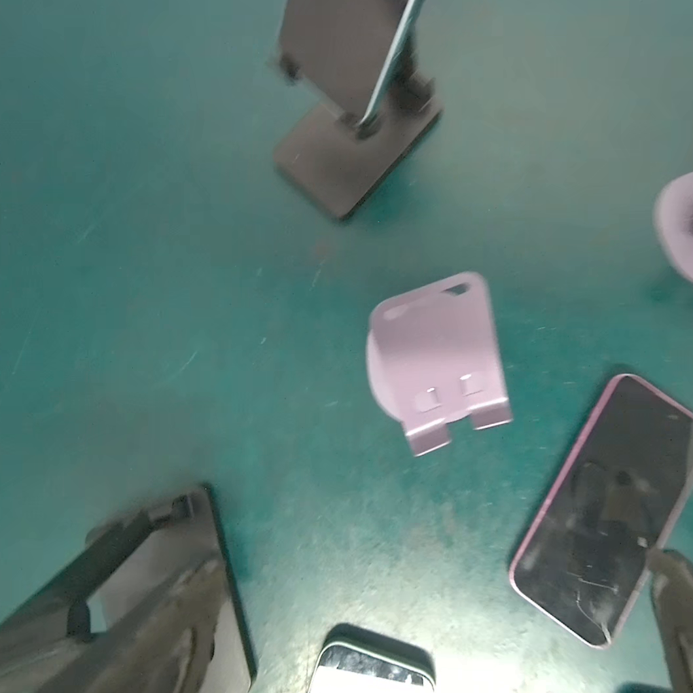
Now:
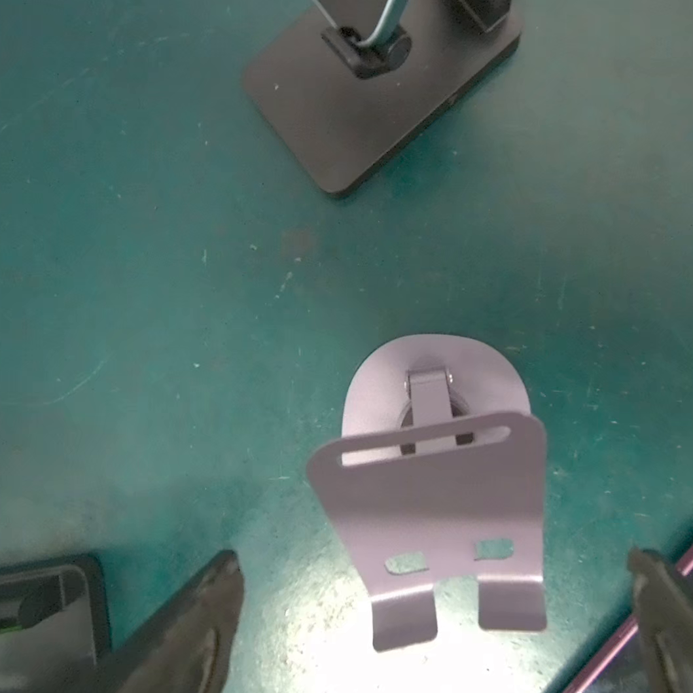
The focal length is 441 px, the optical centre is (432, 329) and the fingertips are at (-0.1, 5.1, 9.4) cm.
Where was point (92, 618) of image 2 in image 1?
[214, 522]
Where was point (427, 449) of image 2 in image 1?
[431, 304]
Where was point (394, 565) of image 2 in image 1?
[420, 404]
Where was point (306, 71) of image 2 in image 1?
[315, 145]
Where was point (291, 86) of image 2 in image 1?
[306, 155]
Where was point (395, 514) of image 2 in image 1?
[418, 354]
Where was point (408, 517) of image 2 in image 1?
[425, 356]
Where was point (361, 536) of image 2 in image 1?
[400, 376]
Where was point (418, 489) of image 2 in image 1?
[428, 331]
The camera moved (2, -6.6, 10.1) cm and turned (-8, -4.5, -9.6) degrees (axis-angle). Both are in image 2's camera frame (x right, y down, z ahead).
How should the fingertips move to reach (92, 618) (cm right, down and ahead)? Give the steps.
Same point in image 1: (214, 522)
Lens distortion: small
Corrected for the turn = (214, 522) rotated by (8, 4.5, 9.6) degrees = (242, 415)
Parallax in y = 415 - 618 = -203 px
Pixels from centre = 415 - 329 = 86 px
Depth = (focal length * move down - pixels from centre * move ahead) / parallax = (441 * (-6.6) - 86 * 10.1) / (-203) = (-2910.6 - 868.6) / (-203) = -3779.2 / (-203) = 18.6 cm
Right of the camera: about -14.4 cm
Down from the camera: about 11.4 cm
Offset = (right, down, depth) - fingertips = (-14.4, 11.4, 18.6) - (-0.1, 5.1, 9.4) = (-14.3, 6.3, 9.2) cm
Would closing now pinch that exact spot? no
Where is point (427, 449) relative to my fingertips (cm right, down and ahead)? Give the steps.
Same point in image 1: (431, 304)
Lens distortion: small
Corrected for the turn = (431, 304) rotated by (8, 4.5, 9.6) degrees = (475, 245)
Parallax in y = 245 - 449 = -204 px
Pixels from centre = 245 - 329 = -84 px
Depth = (focal length * move down - pixels from centre * move ahead) / parallax = (441 * (-6.6) - (-84) * 10.1) / (-204) = (-2910.6 - (-848.4)) / (-204) = -2062.2 / (-204) = 10.1 cm
Right of the camera = (x - centre x) * depth / focal length = (427 - 432) * 10.1 / 441 = -0.1 cm
Down from the camera = (y - centre y) * depth / focal length = (449 - 329) * 10.1 / 441 = 2.7 cm
Offset = (right, down, depth) - fingertips = (-0.1, 2.7, 10.1) - (-0.1, 5.1, 9.4) = (0.0, -2.4, 0.7) cm
Would closing now pinch that exact spot? no
